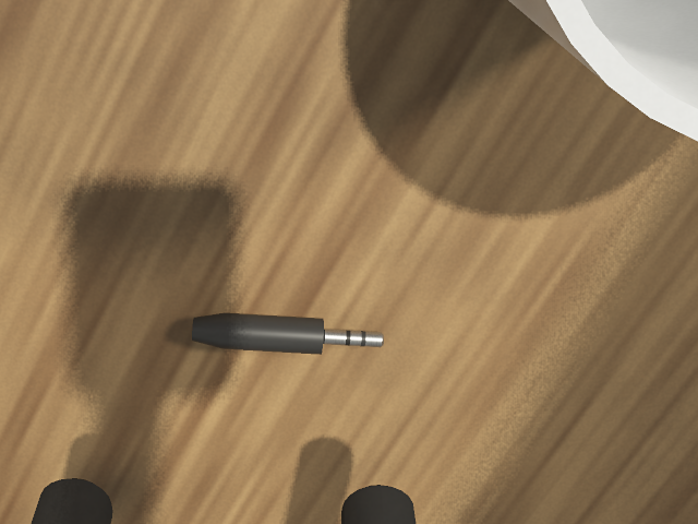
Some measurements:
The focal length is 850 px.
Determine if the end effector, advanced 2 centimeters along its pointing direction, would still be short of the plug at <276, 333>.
Yes.
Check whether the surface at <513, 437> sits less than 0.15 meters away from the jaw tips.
Yes.
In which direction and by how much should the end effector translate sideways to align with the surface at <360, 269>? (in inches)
right: 1.0
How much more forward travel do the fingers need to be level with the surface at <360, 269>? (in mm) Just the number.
57
